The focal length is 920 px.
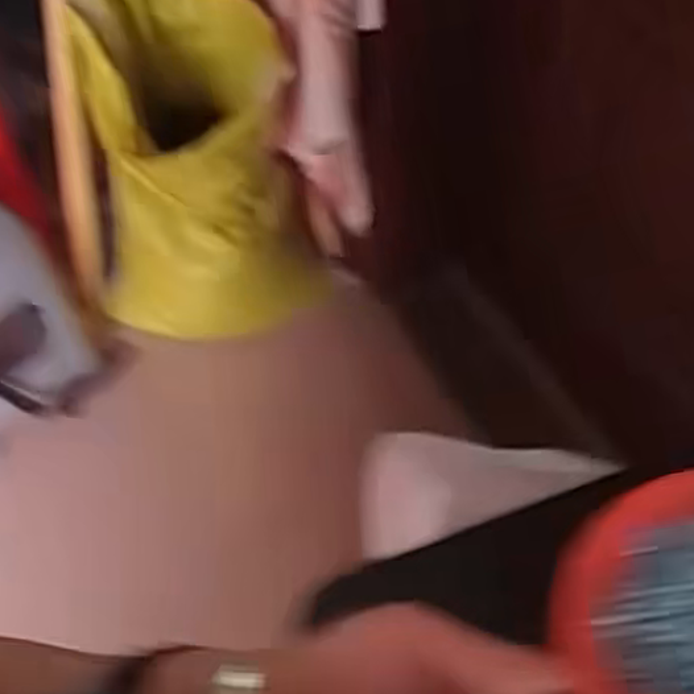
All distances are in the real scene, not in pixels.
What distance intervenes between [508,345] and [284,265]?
0.46m

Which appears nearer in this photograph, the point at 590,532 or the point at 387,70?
the point at 590,532

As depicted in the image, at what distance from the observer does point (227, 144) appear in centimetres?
119.3

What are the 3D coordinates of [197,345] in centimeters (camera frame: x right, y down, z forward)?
(-25.6, -0.3, 156.7)

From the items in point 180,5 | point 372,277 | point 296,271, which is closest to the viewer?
point 180,5

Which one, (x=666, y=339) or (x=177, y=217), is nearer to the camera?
(x=177, y=217)

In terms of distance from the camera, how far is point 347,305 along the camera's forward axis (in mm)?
1681

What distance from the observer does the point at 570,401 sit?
5.418 ft

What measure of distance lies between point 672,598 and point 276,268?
1115mm

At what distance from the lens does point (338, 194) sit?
152.9 cm

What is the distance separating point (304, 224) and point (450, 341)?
1.155 feet

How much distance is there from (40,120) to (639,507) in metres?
1.68

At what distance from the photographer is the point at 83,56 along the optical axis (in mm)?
1183

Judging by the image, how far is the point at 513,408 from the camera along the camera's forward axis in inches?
65.19

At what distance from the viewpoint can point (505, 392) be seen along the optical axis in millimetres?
1625

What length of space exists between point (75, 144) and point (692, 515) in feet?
3.77

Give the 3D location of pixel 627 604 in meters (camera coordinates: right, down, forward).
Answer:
(0.126, 0.116, 0.408)

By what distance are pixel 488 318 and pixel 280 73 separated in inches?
24.37

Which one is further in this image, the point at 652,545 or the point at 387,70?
the point at 387,70

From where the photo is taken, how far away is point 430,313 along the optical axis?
167.5cm

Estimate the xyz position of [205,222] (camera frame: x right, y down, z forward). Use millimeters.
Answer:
(-205, -179, 1334)

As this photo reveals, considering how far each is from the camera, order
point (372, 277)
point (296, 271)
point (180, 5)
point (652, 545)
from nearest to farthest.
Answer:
point (652, 545) → point (180, 5) → point (296, 271) → point (372, 277)

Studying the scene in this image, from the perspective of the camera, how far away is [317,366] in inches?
61.82
